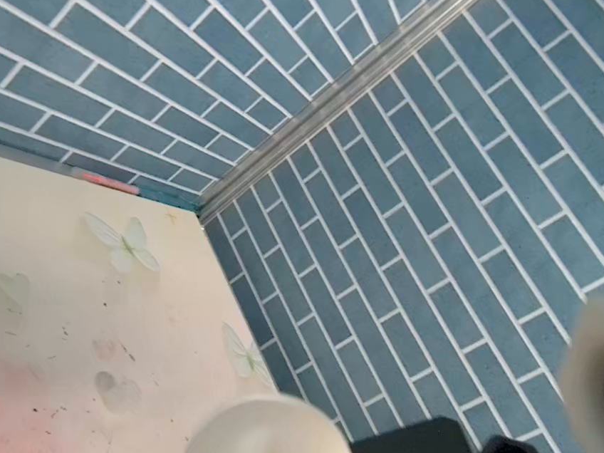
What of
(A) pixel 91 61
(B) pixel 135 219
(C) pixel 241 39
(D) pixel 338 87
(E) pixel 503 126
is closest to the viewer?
(A) pixel 91 61

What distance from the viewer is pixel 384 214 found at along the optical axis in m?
0.750

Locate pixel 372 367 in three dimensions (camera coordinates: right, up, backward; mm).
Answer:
(104, -206, -731)

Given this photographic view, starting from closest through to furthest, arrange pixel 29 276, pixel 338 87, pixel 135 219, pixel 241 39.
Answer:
pixel 29 276 < pixel 241 39 < pixel 135 219 < pixel 338 87

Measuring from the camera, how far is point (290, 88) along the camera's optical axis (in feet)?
2.396

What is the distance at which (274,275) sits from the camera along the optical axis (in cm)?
81.2

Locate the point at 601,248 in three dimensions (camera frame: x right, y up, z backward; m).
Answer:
(0.374, -0.030, -0.639)

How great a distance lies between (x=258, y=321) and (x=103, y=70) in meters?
0.452

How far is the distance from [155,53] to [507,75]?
47.7 cm

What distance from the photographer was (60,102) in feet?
1.721

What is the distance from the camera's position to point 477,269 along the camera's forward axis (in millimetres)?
691

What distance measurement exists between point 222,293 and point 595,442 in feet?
2.189

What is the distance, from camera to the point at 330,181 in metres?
0.791

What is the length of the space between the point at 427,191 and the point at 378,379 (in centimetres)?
27.3

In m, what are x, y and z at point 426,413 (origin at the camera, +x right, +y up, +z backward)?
(0.177, -0.256, -0.693)

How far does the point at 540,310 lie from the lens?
25.76 inches

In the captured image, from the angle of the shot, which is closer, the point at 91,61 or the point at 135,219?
the point at 91,61

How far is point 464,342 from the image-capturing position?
685 millimetres

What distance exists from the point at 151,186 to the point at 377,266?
1.225 ft

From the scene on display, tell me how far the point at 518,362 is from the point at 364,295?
0.737ft

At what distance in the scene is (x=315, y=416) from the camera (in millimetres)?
68

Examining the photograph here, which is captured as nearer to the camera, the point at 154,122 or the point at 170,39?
the point at 170,39

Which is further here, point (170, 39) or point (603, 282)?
point (603, 282)
